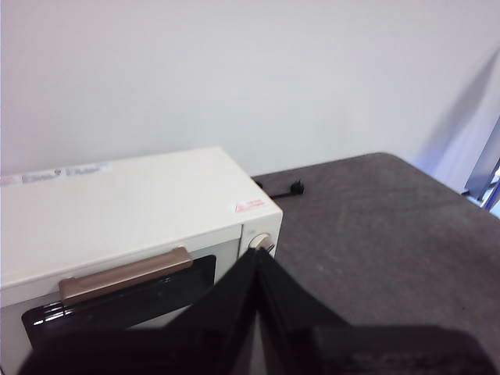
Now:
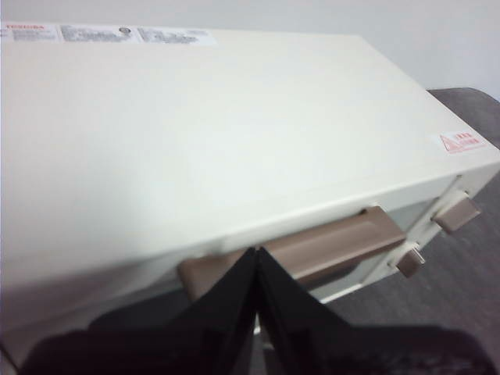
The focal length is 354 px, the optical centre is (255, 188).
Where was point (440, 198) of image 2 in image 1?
[241, 238]
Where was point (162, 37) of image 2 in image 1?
[79, 171]
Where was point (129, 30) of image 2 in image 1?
[60, 171]
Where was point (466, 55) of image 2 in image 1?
[360, 131]
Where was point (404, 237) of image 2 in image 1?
[187, 261]
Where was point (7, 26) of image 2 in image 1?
out of view
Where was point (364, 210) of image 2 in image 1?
[174, 249]
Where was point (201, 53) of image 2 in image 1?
[100, 177]
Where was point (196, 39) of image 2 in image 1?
[99, 169]
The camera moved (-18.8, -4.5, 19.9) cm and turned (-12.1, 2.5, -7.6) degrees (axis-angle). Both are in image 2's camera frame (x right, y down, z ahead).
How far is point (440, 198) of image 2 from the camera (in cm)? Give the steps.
In image 1: (241, 238)
Lens distortion: small
Without the rotation = (241, 238) rotated by (12.1, -2.5, 7.6) degrees = (224, 160)
Shift in x = 224 - 440 = -216 px
Pixels from centre = 224 - 255 = -31 px
Depth = (focal length * move right - pixels from centre * move ahead) / shift = (354 * (-18.8) - (-31) * 19.9) / (-216) = (-6655.2 - (-616.9)) / (-216) = -6038.3 / (-216) = 28.0 cm
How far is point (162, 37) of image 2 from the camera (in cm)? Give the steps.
In image 1: (79, 171)
Lens distortion: small
Without the rotation = (79, 171) rotated by (12.1, -2.5, 7.6) degrees = (61, 67)
Shift in x = 61 - 162 = -101 px
Pixels from centre = 61 - 255 = -194 px
Depth = (focal length * move right - pixels from centre * move ahead) / shift = (354 * (-18.8) - (-194) * 19.9) / (-101) = (-6655.2 - (-3860.6)) / (-101) = -2794.6 / (-101) = 27.7 cm
